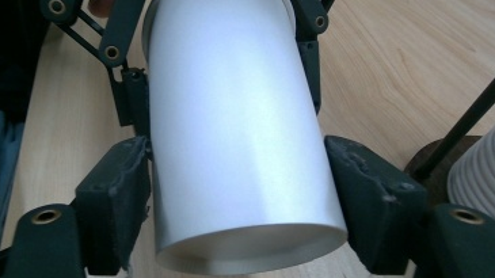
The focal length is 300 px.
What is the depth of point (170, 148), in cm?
8.1
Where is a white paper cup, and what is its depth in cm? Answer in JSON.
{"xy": [248, 210], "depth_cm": 6.7}
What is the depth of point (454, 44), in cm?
27.3
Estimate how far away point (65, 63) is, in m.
0.311
